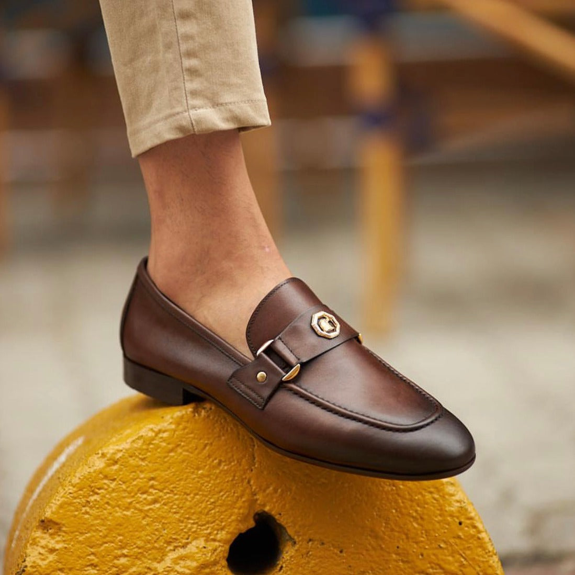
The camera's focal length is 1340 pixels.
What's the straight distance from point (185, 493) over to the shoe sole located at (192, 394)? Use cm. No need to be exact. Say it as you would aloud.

nine centimetres

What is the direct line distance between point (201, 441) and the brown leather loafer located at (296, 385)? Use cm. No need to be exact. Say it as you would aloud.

ten centimetres

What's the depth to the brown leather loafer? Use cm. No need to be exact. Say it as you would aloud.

ninety-six centimetres

